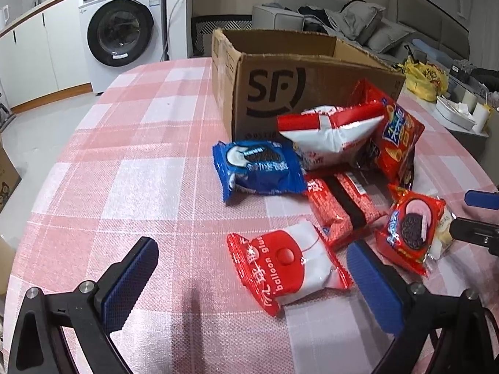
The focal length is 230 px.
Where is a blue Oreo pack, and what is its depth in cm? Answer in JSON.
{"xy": [258, 168], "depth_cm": 22.9}
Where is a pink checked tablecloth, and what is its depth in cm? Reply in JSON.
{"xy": [122, 172], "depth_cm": 25.2}
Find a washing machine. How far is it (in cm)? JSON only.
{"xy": [122, 25], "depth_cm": 140.4}
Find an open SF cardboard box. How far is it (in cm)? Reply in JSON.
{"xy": [276, 91], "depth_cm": 23.1}
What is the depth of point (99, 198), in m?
0.220
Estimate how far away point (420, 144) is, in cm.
37.0
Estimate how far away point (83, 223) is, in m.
0.194
